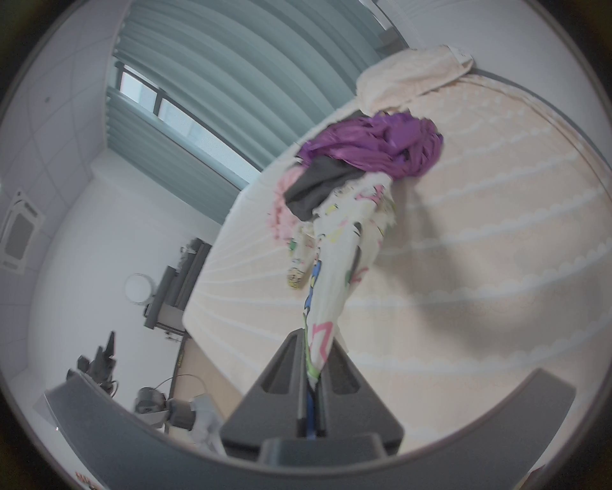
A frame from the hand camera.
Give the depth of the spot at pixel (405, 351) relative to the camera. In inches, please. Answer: 6.2
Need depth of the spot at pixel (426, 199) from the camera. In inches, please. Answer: 9.2
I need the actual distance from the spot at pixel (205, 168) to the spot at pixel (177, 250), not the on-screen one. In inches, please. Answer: 61.2
